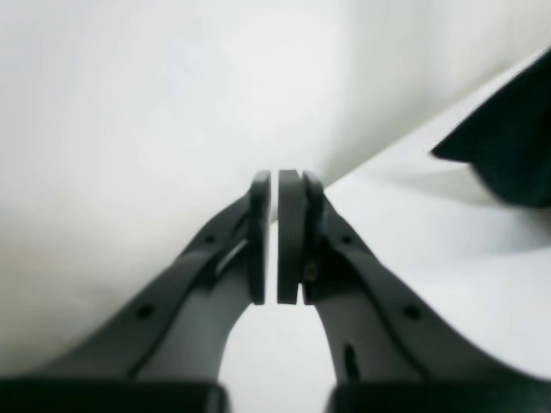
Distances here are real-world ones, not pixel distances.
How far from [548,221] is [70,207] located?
2.462ft

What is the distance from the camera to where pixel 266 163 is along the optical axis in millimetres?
591

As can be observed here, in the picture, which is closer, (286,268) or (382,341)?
(382,341)

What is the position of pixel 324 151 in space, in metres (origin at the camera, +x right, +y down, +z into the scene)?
(0.099, -0.111, 0.628)

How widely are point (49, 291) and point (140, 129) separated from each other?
14.34 inches

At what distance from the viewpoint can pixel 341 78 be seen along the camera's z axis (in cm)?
54.4

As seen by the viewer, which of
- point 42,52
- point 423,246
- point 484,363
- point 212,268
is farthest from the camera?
point 423,246

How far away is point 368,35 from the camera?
1.680ft

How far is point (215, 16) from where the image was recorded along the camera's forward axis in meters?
0.413

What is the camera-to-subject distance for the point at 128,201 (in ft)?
1.737

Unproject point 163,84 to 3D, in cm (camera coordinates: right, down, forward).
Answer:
(-15.6, -17.1, 44.0)

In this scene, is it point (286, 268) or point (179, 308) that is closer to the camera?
point (179, 308)

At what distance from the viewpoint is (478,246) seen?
0.489 m

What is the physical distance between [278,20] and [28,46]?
309mm

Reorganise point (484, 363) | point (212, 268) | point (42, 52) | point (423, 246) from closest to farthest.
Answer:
point (484, 363) → point (212, 268) → point (42, 52) → point (423, 246)

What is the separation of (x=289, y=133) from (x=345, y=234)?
0.501 meters

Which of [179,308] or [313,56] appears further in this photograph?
[313,56]

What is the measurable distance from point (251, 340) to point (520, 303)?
1.324 feet

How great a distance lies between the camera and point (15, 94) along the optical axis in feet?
1.254

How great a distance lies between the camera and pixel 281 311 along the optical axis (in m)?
0.528

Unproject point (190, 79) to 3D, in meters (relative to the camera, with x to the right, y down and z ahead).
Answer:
(-0.121, -0.182, 0.451)

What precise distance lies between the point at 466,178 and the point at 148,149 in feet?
1.831

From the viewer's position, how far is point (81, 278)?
1.928 feet
